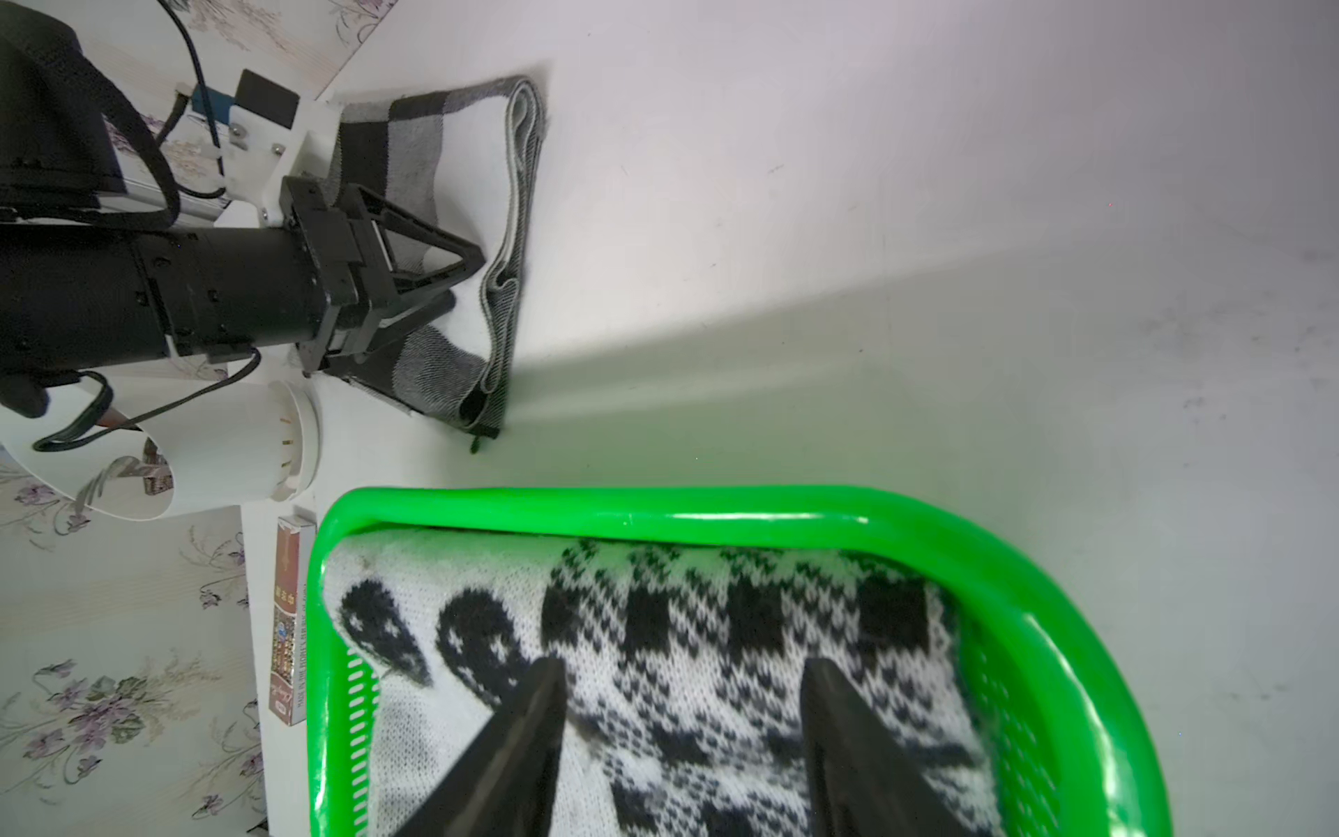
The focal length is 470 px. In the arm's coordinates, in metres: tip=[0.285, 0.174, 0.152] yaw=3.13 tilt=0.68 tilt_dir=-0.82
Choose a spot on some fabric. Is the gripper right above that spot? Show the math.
Fabric: at (685, 632)
Spot straight below the gripper: (757, 600)
Error right in the picture ≈ -0.023 m
Error up in the picture ≈ -0.013 m
Picture right, in the arm's axes = (cos(yaw), sin(yaw)) = (cos(3.13), sin(3.13)) = (-1.000, 0.012)
Picture up, in the arm's axes = (-sin(yaw), cos(yaw)) = (-0.012, -1.000)
Move = error right × picture right + error up × picture up = -0.023 × (-1.000, 0.012) + (-0.013) × (-0.012, -1.000) = (0.023, 0.013) m
New position = tip + move = (0.285, 0.174) + (0.023, 0.013) = (0.308, 0.187) m
Distance to move = √(0.023² + 0.013²) = 0.026 m
Lined up (within 0.02 m)? 0.026 ≥ 0.02, so no
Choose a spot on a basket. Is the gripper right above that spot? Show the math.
Basket: at (1062, 725)
Spot straight below the gripper: (757, 600)
Error right in the picture ≈ 0.073 m
Error up in the picture ≈ -0.017 m
Picture right, in the arm's axes = (cos(yaw), sin(yaw)) = (cos(3.13), sin(3.13)) = (-1.000, 0.012)
Picture up, in the arm's axes = (-sin(yaw), cos(yaw)) = (-0.012, -1.000)
Move = error right × picture right + error up × picture up = 0.073 × (-1.000, 0.012) + (-0.017) × (-0.012, -1.000) = (-0.073, 0.018) m
New position = tip + move = (0.285, 0.174) + (-0.073, 0.018) = (0.212, 0.192) m
Distance to move = √((-0.073)² + 0.018²) = 0.075 m
Lined up (within 0.02 m)? 0.075 ≥ 0.02, so no
